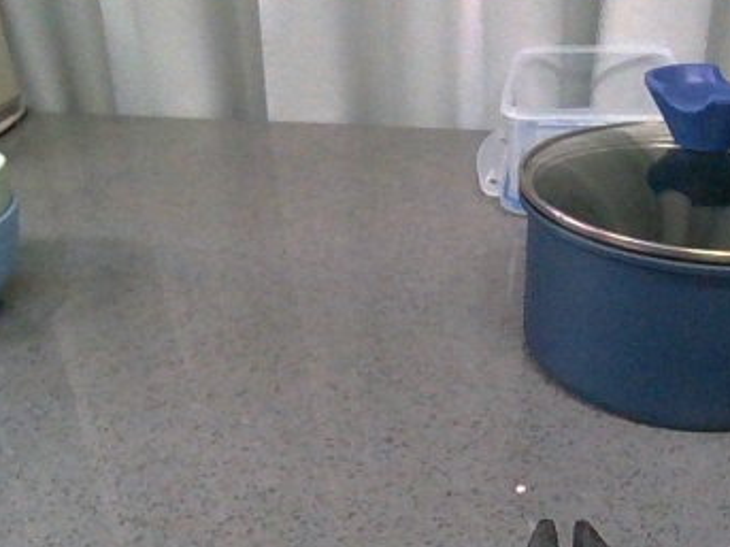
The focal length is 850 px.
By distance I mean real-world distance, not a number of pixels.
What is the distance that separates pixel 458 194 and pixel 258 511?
1.158 feet

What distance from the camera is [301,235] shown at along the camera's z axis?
22.67 inches

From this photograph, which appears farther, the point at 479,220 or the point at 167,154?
the point at 167,154

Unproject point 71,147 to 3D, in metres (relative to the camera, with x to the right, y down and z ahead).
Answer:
(-0.246, -0.105, 0.766)

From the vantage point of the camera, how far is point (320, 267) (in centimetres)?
52.9

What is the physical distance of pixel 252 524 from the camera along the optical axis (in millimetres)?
324

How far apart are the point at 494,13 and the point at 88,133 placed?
14.71 inches

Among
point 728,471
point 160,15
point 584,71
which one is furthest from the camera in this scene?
point 160,15

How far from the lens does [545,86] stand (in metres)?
0.735

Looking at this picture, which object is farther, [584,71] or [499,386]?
[584,71]

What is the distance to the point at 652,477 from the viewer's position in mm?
331

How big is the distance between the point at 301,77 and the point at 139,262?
309mm

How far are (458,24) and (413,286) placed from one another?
0.339m

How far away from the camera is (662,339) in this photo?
0.339 metres

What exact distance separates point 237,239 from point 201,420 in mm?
205

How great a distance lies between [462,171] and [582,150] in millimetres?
255

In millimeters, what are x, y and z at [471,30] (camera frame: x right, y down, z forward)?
(93, -209, 747)

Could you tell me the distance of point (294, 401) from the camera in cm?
39.7

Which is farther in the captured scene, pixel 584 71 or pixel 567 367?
pixel 584 71

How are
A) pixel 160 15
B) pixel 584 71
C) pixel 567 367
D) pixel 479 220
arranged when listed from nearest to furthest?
pixel 567 367
pixel 479 220
pixel 584 71
pixel 160 15

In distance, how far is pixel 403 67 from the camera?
30.88 inches

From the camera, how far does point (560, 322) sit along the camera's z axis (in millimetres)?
374

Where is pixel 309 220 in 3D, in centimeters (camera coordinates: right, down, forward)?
(-3.6, -3.6, 59.9)
